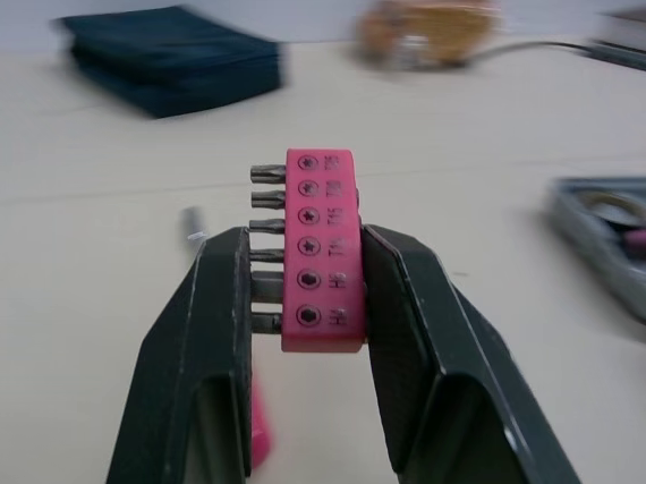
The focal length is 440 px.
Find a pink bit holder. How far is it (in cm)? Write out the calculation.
Location: (323, 253)
Edges: (285, 250), (360, 250)
Size in pixels = 360 − 285 = 75 px
Real size ≈ 1.5 cm
Depth = focal length × real size ÷ size in pixels = 440 × 1.5 ÷ 75 = 8.8 cm
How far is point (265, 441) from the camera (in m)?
0.134
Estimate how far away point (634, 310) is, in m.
0.213
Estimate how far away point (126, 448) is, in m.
0.055
